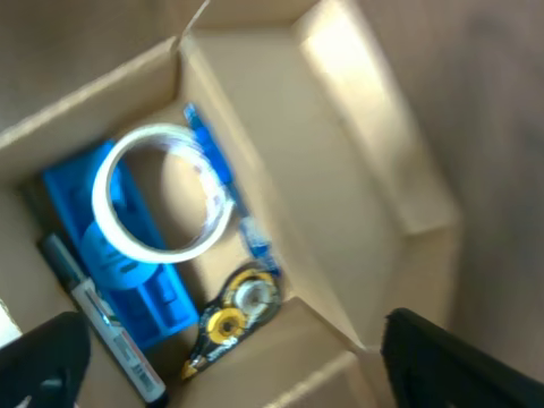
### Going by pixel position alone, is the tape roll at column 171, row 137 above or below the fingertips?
above

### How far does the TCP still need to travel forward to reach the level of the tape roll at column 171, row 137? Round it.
17cm

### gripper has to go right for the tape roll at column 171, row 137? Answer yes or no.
no

